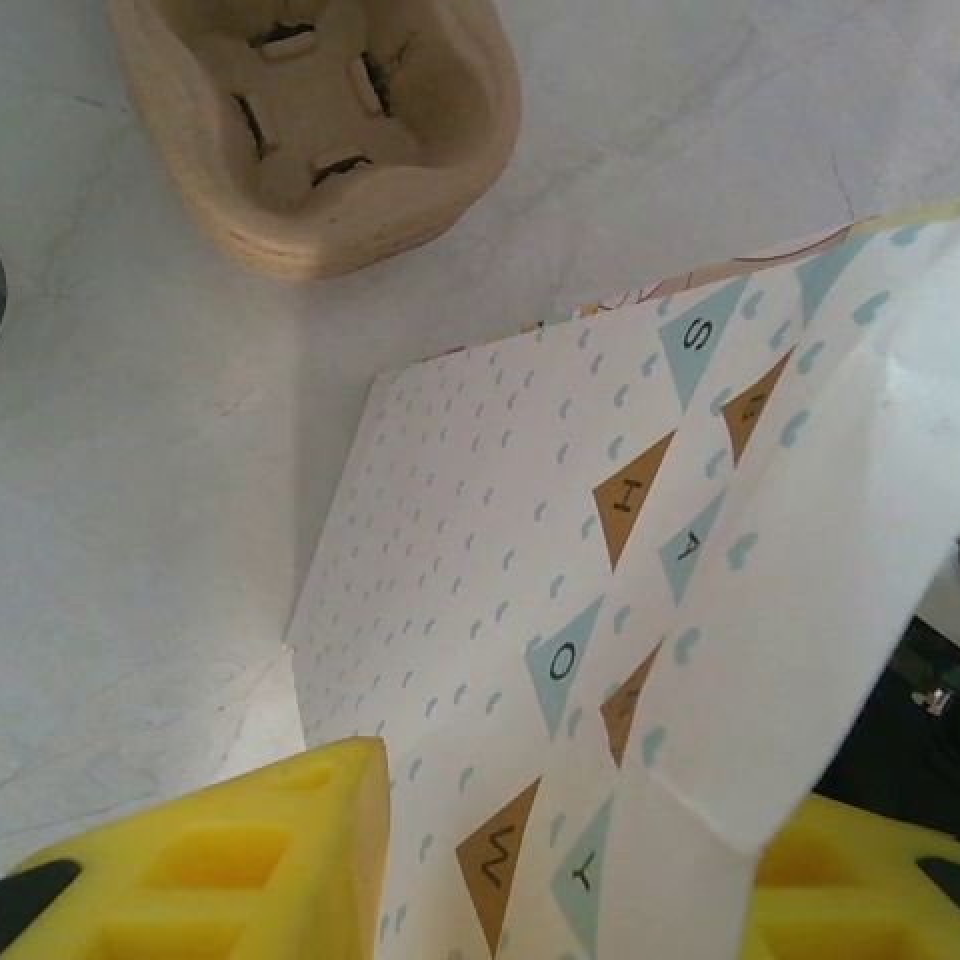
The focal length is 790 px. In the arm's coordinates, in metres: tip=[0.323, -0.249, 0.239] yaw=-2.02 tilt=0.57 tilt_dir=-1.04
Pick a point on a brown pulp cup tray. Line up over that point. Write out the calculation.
Brown pulp cup tray: pixel (327, 131)
Spot straight below the gripper: (497, 779)
Error right in the image ≈ 0.005 m, after correcting for the viewing angle (in raw pixels, the point is left of the landing spot)
Error up in the image ≈ 0.153 m
Image right, in the arm's axes = (cos(yaw), sin(yaw)) = (cos(-2.02), sin(-2.02)) = (-0.434, -0.901)
Image up, in the arm's axes = (-sin(yaw), cos(yaw)) = (0.901, -0.434)
Move = error right × image right + error up × image up = 0.005 × (-0.434, -0.901) + 0.153 × (0.901, -0.434) = (0.136, -0.071) m
New position = tip + move = (0.323, -0.249) + (0.136, -0.071) = (0.459, -0.320) m
Length of the move = √(0.136² + (-0.071)²) = 0.153 m
Lined up before moving (within 0.02 m)? 0.153 ≥ 0.02, so no
